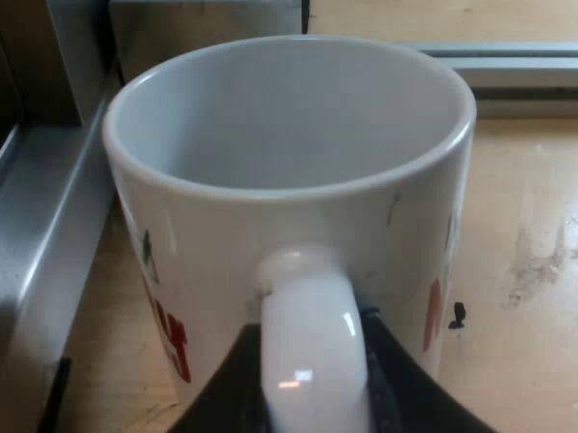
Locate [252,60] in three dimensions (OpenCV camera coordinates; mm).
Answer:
(-10, -42, 161)

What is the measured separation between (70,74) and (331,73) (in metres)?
0.101

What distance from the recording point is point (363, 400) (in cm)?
8.5

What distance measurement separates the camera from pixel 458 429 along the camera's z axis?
0.228 ft

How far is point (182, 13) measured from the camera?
23.8 centimetres

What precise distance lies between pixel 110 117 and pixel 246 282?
5.0cm

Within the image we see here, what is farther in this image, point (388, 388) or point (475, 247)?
point (475, 247)

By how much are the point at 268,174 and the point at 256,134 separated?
0.013 meters

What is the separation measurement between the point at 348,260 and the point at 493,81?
0.220 m

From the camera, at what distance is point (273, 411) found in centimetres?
8.3

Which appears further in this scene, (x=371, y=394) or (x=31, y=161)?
(x=31, y=161)

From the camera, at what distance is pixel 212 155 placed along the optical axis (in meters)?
0.169

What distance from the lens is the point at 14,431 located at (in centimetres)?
15.4

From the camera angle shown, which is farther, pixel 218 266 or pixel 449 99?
pixel 449 99

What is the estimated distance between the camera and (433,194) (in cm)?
11.3

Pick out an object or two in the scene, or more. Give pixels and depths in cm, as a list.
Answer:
- mug (293, 149): 17.4 cm
- aluminium rail (526, 67): 29.2 cm
- grey metal block (206, 14): 23.8 cm

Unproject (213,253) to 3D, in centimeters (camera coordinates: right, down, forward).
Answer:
(-1.4, 0.7, 11.0)

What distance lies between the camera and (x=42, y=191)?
0.193m
